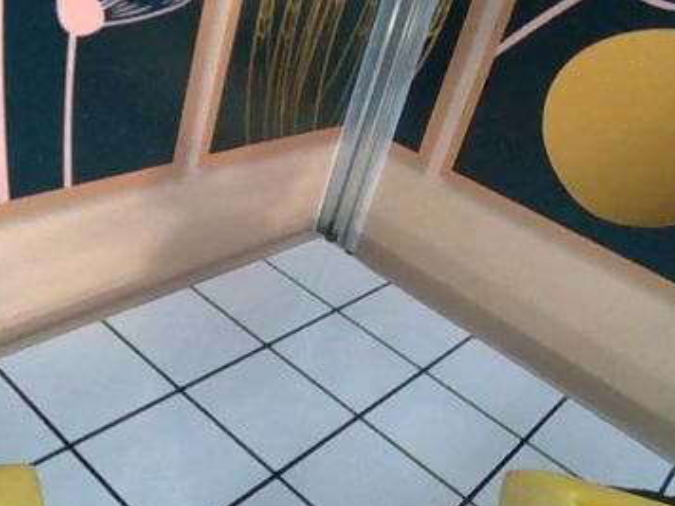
The z-distance from the camera to the surface at x=495, y=260 is 31.8 inches.
The surface at x=626, y=402 has a depth from the camera of 30.1 inches.
Between the surface at x=672, y=156 and the surface at x=194, y=65, the one lying at greater depth is the surface at x=672, y=156.
Relative to the camera, the surface at x=427, y=116 sits at a depth of 31.9 inches.
Of the surface at x=95, y=497 and the surface at x=395, y=448, the more distant from the viewpoint is the surface at x=395, y=448.
